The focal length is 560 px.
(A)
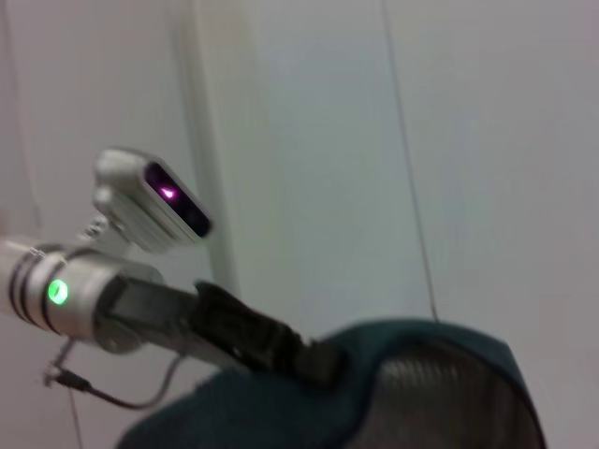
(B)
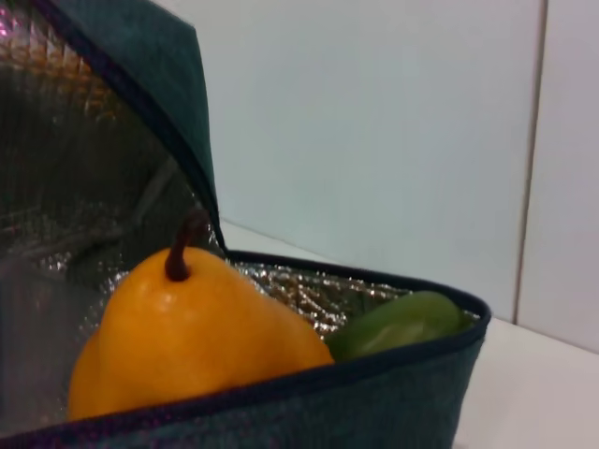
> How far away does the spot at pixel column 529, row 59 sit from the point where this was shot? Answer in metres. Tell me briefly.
About 0.281 metres.
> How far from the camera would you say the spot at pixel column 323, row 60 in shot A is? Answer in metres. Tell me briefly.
0.704 metres from the camera.
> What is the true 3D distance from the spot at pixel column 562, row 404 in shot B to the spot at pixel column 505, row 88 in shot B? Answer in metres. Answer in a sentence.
It's about 0.177 metres.
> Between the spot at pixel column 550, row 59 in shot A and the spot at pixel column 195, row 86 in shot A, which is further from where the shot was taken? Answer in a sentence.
That would be the spot at pixel column 195, row 86 in shot A.
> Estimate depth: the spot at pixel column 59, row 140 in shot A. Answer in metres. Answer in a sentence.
I'd estimate 1.163 metres.
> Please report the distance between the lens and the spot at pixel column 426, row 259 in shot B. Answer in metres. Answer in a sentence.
It's about 0.383 metres away.
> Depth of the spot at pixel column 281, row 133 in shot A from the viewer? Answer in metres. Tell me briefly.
0.853 metres from the camera.
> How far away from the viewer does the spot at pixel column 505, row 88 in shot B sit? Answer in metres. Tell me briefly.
0.295 metres from the camera.
